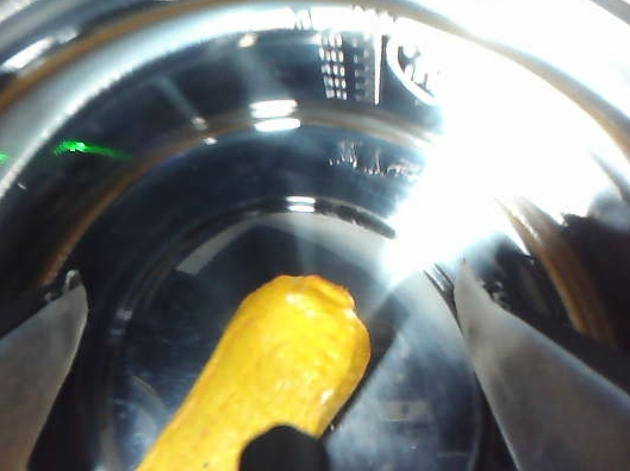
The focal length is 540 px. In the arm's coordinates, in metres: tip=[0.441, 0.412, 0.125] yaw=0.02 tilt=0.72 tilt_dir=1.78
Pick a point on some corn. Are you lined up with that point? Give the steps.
Corn: at (278, 370)
Going straight down, the gripper lands at: (280, 293)
Gap right in the picture ~ -0.001 m
Gap up in the picture ~ -0.019 m
Picture right, in the arm's axes = (cos(yaw), sin(yaw)) = (cos(0.02), sin(0.02)) = (1.000, 0.020)
Picture up, in the arm's axes = (-sin(yaw), cos(yaw)) = (-0.020, 1.000)
Move = gap right * picture right + gap up * picture up = -0.001 * (1.000, 0.020) + (-0.019) * (-0.020, 1.000) = (-0.001, -0.019) m
New position = tip + move = (0.441, 0.412) + (-0.001, -0.019) = (0.440, 0.393) m
Distance to move = sqrt((-0.001)**2 + (-0.019)**2) = 0.019 m
Lined up (within 0.02 m)? 0.019 < 0.02, so yes
